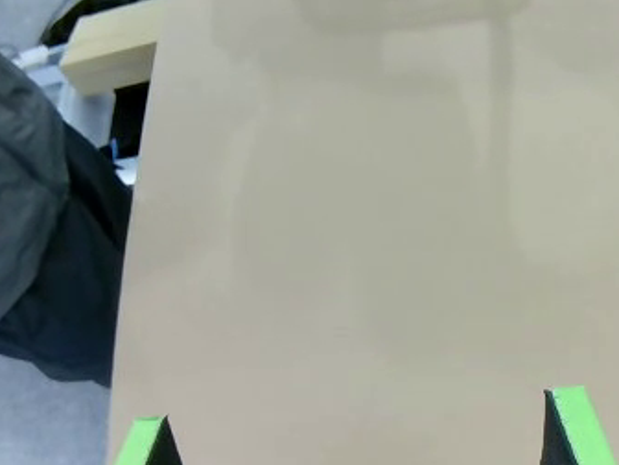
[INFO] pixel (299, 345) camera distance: 53.1 cm
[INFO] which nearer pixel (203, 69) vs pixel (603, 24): Pixel (603, 24)
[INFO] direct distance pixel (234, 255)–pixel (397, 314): 15.1 cm
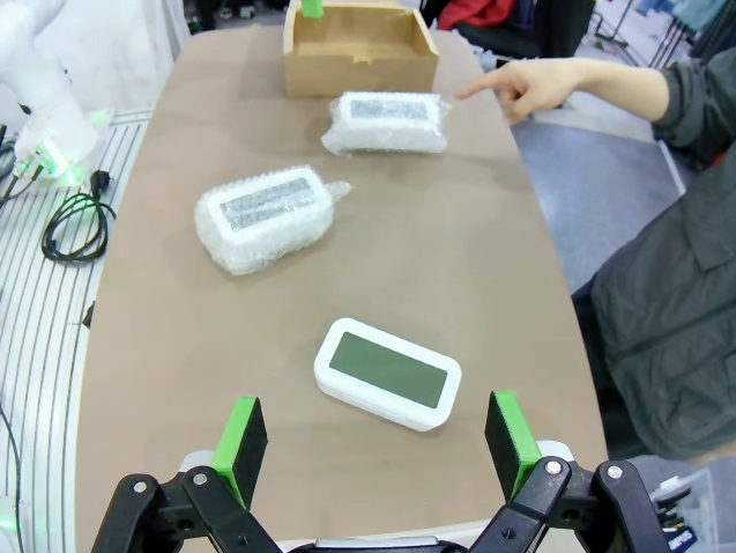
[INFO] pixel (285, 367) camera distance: 42.8 cm
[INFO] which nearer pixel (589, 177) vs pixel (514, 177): Pixel (514, 177)
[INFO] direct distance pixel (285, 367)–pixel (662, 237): 53.3 cm
